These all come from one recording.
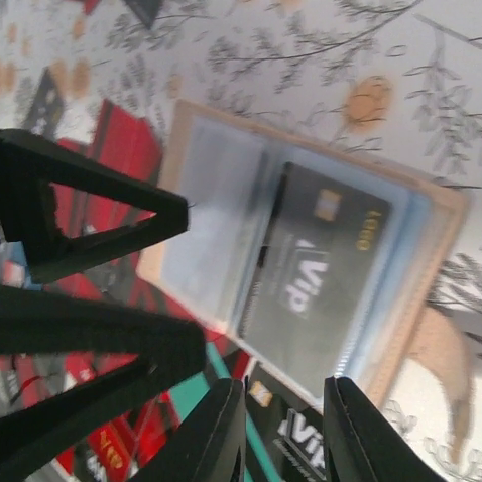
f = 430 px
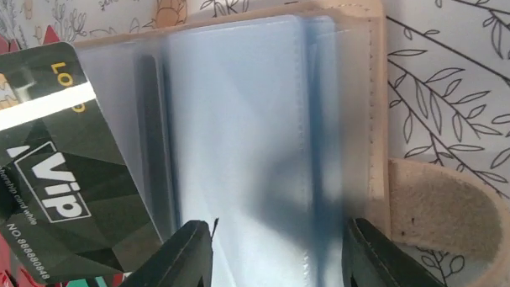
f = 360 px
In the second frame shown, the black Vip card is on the left.
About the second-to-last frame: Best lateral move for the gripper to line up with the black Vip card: right.
